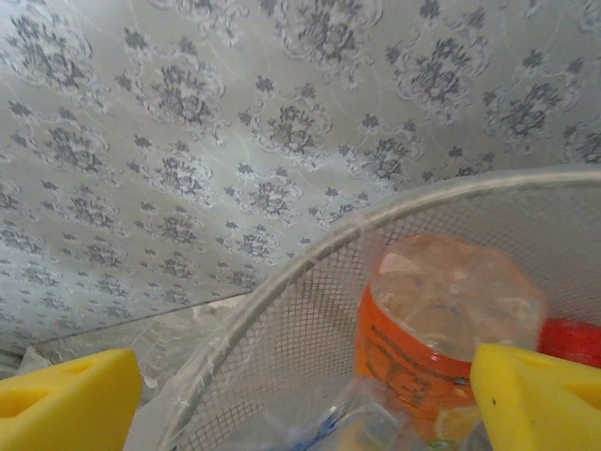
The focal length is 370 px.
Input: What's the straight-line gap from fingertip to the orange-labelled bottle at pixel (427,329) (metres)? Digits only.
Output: 0.044
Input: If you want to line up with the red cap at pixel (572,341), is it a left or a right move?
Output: right
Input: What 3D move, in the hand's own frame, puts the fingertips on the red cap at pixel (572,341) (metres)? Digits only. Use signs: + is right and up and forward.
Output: (0.131, -0.054, 0.066)
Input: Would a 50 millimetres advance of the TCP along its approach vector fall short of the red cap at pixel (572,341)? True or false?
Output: true
